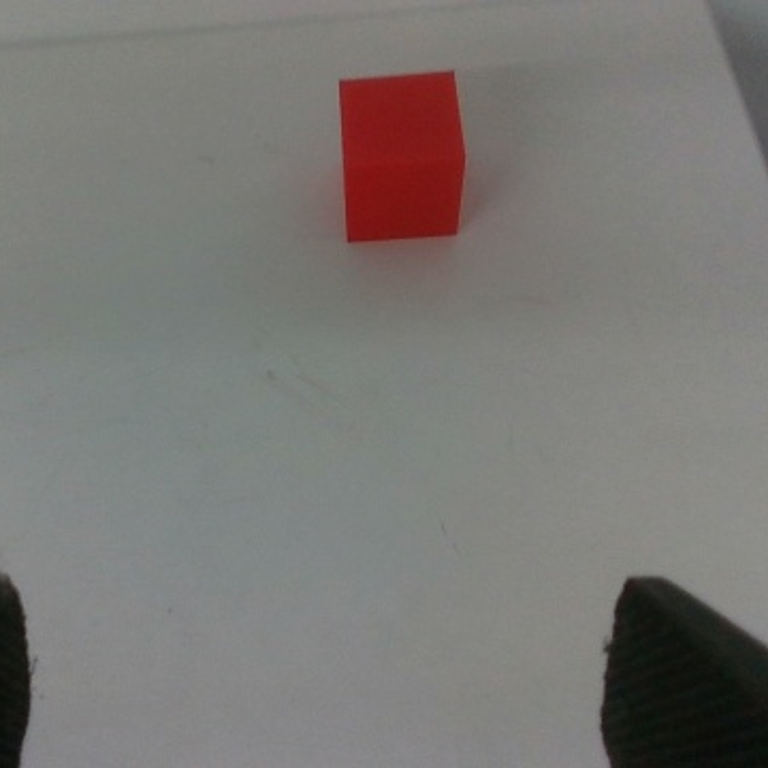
<question>would 70 cm of forward travel leave the gripper short of the red cube
(Y/N)</question>
<answer>N.</answer>
<question>Which way is the red cube from the fingertips, left or right, and how far? Tell me briefly.</question>
<answer>Estimate: 5.0 cm right.</answer>
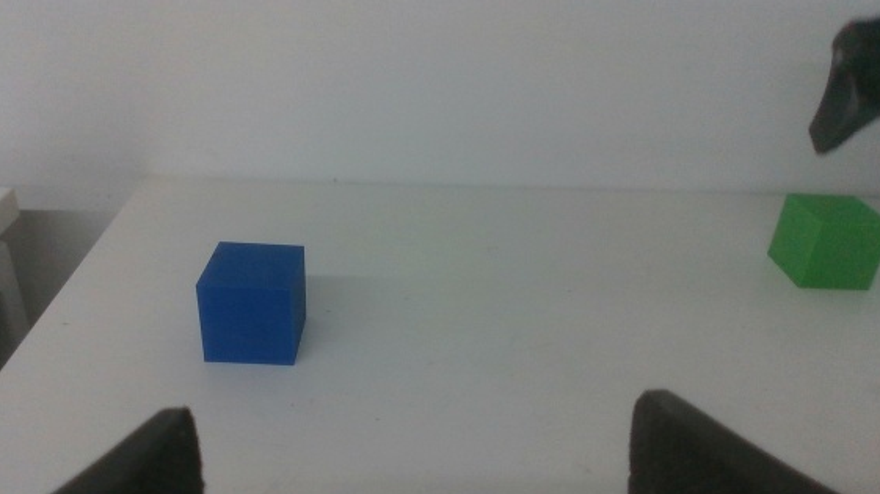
<question>would 10 cm of forward travel leave the gripper short of the blue cube
(Y/N)</question>
<answer>Y.</answer>
<question>Which way is the blue cube from the fingertips, left or right, and how far? Tell me briefly.</question>
<answer>Estimate: 8.4 cm left.</answer>
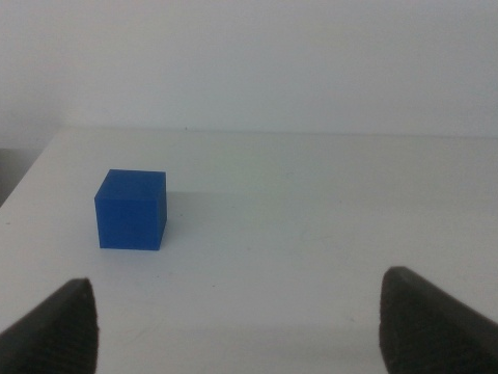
<question>would 40 cm of forward travel leave the gripper short of the blue cube
(Y/N)</question>
<answer>N.</answer>
<question>Which way is the blue cube from the fingertips, left or right, and how far? Tell me briefly.</question>
<answer>Estimate: 8.2 cm left.</answer>
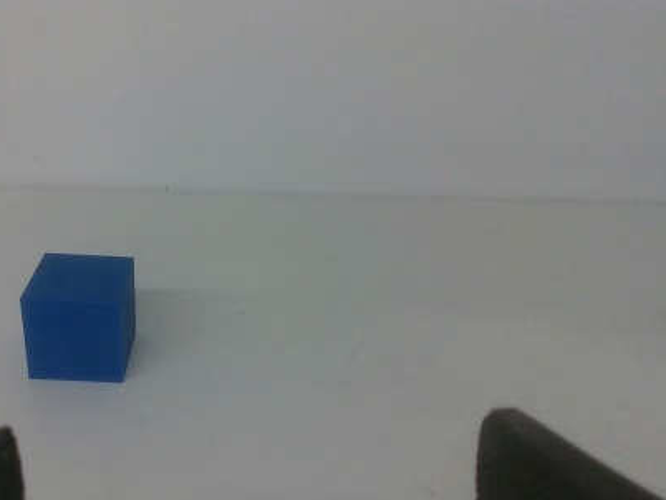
<question>would 40 cm of forward travel leave the gripper short of the blue cube
(Y/N)</question>
<answer>N.</answer>
<question>Which way is the blue cube from the fingertips, left or right, and how far? Tell me briefly.</question>
<answer>Estimate: 8.3 cm left.</answer>
